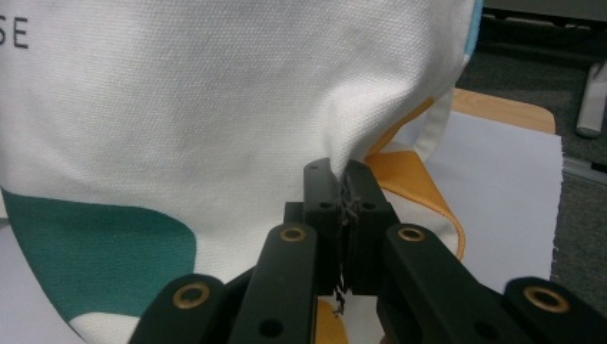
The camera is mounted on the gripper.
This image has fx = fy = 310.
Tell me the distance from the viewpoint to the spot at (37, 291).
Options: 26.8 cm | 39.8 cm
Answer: 26.8 cm
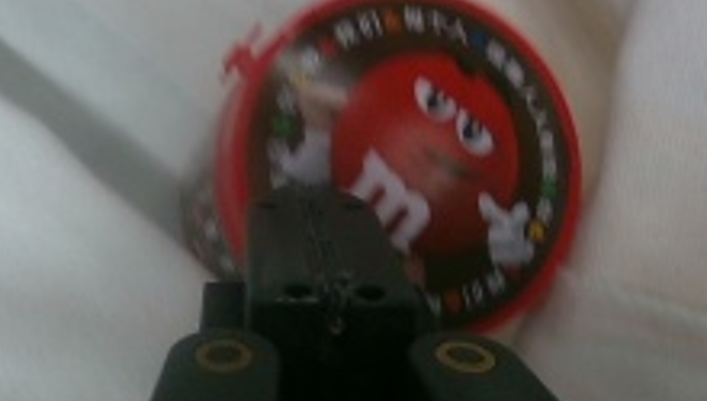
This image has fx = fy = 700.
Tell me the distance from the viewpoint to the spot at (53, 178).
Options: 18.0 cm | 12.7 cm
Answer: 12.7 cm
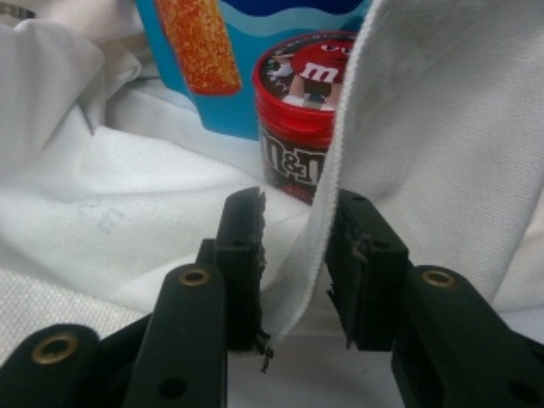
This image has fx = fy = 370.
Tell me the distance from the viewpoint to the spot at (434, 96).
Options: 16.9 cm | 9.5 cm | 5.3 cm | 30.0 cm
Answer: 9.5 cm
